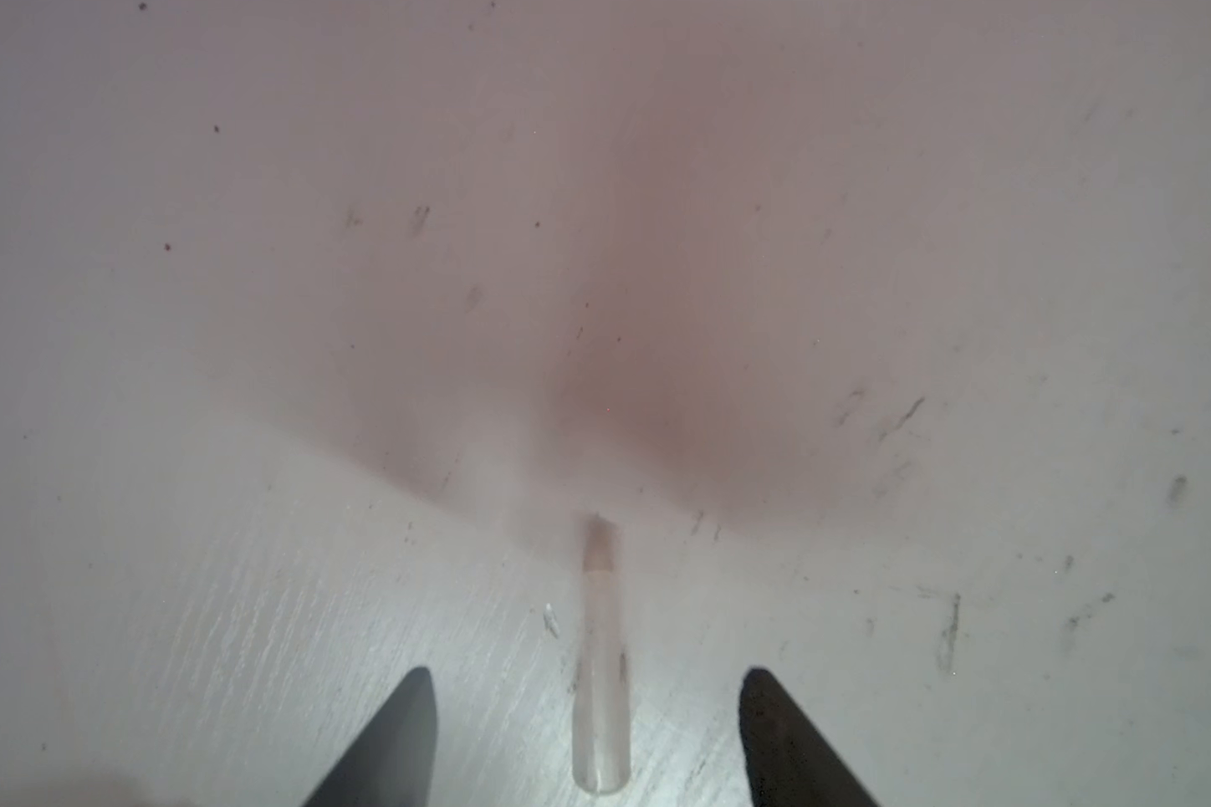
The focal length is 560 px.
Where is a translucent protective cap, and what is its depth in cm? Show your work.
Pixel: (595, 675)
Edges: (601, 518), (601, 794)
Span in pixels = 794 - 518 = 276 px
Actual span ~ 6.1 cm
Distance = focal length * actual span / span in pixels = 560 * 6.1 / 276 = 12.4 cm
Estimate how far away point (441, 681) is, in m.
0.125
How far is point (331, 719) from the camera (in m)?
0.127
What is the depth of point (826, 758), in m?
0.073
